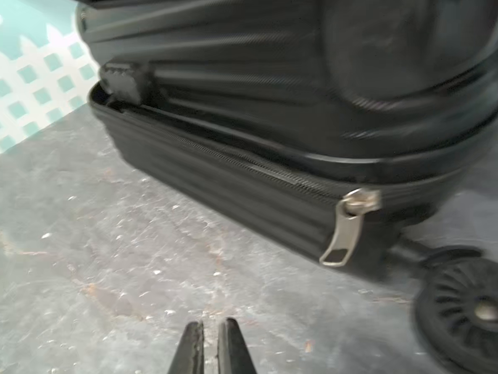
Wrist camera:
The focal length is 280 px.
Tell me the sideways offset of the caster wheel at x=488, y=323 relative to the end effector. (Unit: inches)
right 5 inches
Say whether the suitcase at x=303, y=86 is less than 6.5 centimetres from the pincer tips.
no
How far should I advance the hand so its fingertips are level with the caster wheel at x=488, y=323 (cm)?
4 centimetres
